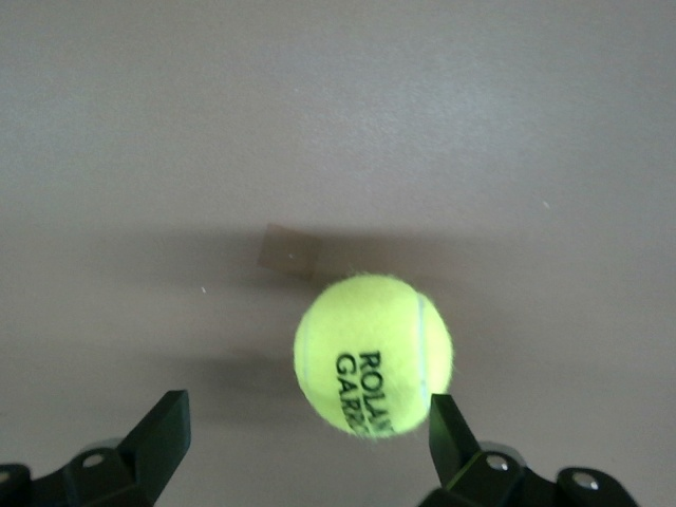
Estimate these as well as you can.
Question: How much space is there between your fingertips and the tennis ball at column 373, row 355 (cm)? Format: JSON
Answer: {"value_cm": 3.5}

